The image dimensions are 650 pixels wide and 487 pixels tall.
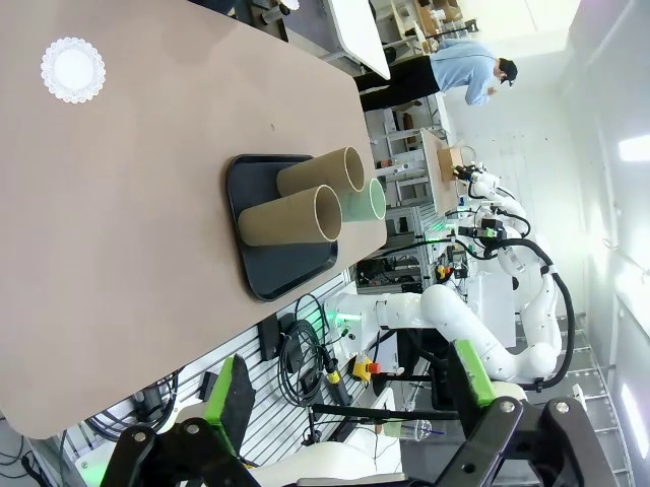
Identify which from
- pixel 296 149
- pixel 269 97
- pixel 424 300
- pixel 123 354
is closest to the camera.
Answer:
pixel 123 354

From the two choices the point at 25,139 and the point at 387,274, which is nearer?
the point at 25,139

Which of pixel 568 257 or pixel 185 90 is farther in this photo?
pixel 568 257

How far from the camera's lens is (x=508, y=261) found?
42.19 inches

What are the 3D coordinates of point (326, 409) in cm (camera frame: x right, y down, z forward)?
(0.8, 39.2, 83.1)

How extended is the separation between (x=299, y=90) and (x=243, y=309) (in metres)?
0.548

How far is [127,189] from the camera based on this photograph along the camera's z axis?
0.427 meters

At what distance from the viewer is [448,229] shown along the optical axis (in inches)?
102.44

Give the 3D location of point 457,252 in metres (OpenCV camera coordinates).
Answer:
(1.093, 0.039, 2.858)

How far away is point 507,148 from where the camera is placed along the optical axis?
177.61 inches

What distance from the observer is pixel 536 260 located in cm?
100.2

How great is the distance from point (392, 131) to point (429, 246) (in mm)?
2350

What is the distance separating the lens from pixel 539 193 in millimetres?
4377

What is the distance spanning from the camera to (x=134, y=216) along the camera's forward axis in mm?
434

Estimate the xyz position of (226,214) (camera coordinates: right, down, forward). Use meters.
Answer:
(-0.158, -0.054, 0.591)

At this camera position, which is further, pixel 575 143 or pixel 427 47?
pixel 575 143

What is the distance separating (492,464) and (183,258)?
49.5 centimetres

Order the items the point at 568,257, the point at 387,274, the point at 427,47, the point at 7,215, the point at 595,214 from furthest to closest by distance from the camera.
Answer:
1. the point at 568,257
2. the point at 595,214
3. the point at 427,47
4. the point at 387,274
5. the point at 7,215

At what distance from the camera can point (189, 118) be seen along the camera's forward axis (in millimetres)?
531

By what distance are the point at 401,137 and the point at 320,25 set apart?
154.3 cm

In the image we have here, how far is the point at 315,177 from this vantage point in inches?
26.13

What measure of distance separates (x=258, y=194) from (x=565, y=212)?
493.6 centimetres

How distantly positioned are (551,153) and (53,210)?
5.235 metres
